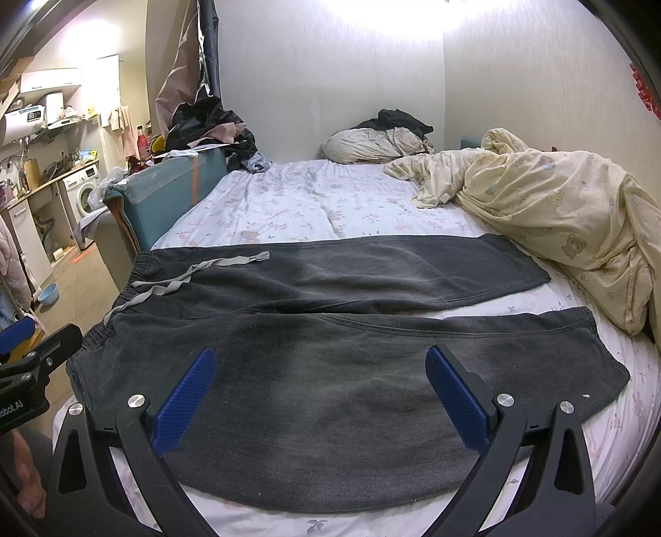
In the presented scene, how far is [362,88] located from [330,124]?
1.083 ft

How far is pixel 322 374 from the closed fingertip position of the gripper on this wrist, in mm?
188

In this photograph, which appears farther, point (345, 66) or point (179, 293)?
point (345, 66)

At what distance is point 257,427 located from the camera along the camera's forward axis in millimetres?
238

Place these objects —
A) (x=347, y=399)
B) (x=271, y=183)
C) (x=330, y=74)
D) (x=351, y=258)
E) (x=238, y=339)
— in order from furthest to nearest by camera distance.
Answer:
(x=330, y=74)
(x=271, y=183)
(x=351, y=258)
(x=238, y=339)
(x=347, y=399)

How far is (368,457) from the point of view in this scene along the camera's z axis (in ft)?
0.682

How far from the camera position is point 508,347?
0.938ft

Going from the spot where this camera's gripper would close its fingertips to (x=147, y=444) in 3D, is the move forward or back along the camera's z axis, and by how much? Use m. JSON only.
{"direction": "back", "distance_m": 0.083}

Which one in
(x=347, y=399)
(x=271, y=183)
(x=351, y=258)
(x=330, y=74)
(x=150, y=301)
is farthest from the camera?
(x=330, y=74)

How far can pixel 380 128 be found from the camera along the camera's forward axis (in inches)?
52.77

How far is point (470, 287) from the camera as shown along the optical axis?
1.338ft

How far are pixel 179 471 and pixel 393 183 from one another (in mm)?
1144

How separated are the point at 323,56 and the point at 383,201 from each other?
3.874 ft

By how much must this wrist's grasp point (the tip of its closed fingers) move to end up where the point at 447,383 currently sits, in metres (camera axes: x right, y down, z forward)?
(0.049, 0.006, -0.044)

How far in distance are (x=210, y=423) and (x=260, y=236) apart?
45.9 centimetres

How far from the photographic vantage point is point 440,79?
1.205 m

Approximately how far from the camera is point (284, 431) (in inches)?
9.25

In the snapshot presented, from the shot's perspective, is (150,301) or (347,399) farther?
(150,301)

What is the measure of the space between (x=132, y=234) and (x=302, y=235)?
42.4 centimetres

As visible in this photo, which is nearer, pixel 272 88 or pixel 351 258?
pixel 351 258

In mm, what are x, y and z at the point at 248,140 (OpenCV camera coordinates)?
(-396, -732, 1202)

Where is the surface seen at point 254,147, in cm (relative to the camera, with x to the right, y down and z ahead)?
(-37.2, -71.1, 125.8)

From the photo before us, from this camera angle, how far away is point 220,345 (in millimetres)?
320

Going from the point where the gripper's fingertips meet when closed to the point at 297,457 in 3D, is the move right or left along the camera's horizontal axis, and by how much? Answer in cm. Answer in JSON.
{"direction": "left", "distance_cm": 2.5}

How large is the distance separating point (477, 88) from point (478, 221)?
102.9cm

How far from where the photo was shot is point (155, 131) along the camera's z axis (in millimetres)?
1202

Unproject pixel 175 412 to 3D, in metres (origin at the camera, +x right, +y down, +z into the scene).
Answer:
(-0.051, 0.048, 0.068)
